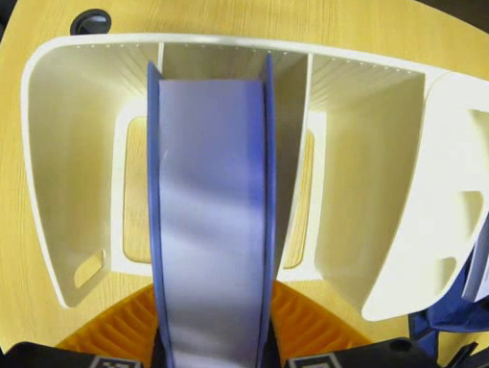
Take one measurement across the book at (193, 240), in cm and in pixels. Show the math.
True size ≈ 3.9 cm
Edge pixels: (151, 240), (273, 240)
Size in the image = 273 - 151 = 122 px
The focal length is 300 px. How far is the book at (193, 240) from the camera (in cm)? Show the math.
Distance = focal length × true size / size in the image = 300 × 3.9 / 122 = 9.6 cm
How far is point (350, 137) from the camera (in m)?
0.263
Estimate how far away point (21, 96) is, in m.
0.137
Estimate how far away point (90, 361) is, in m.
0.060
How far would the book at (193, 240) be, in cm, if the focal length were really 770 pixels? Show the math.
Distance = focal length × true size / size in the image = 770 × 3.9 / 122 = 24.6 cm
